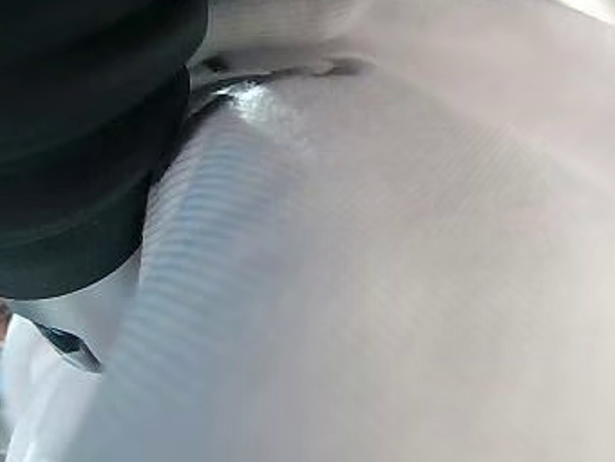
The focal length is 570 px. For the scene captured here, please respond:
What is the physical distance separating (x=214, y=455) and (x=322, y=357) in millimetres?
15

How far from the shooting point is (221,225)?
0.07 metres

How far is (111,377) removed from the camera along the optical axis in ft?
0.23

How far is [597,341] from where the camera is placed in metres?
0.07

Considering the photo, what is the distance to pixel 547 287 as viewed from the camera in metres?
0.07

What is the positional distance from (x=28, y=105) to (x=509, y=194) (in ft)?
0.19

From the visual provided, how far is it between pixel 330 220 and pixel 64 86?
3.3 cm

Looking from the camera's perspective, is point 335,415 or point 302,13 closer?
point 335,415

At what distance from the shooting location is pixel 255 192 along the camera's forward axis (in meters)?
0.07

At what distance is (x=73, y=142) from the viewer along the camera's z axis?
68 millimetres

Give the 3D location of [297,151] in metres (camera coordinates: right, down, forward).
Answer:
(-0.001, -0.010, 0.072)

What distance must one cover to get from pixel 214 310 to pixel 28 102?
0.03 metres

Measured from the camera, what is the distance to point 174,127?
0.08m

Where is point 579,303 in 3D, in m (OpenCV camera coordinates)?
(0.033, 0.009, 0.071)

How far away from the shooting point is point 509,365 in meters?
0.06

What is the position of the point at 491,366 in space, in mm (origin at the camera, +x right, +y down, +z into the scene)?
(20, 15, 63)

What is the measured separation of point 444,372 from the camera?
0.202 feet
